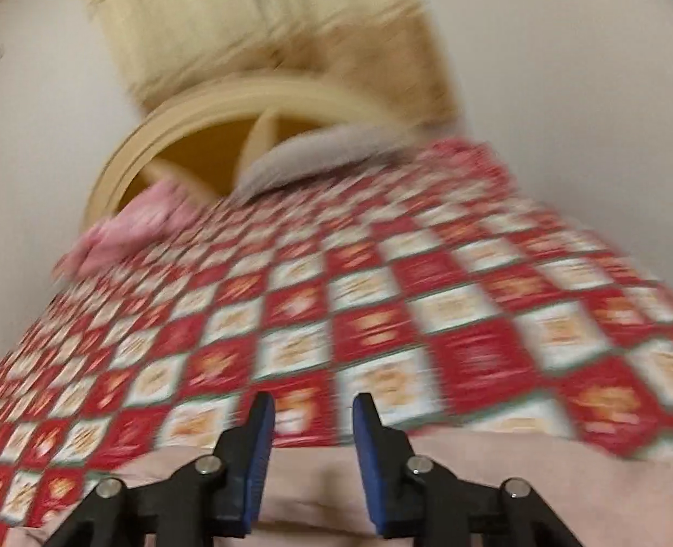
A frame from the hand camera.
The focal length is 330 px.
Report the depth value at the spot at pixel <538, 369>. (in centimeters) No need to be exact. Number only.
25
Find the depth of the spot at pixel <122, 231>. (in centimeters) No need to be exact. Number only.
97
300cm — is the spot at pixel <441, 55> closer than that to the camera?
Yes
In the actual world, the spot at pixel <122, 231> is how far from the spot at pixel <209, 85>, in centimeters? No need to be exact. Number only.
72
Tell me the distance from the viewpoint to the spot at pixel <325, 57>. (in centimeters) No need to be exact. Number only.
122
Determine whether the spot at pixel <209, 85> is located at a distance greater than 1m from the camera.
Yes
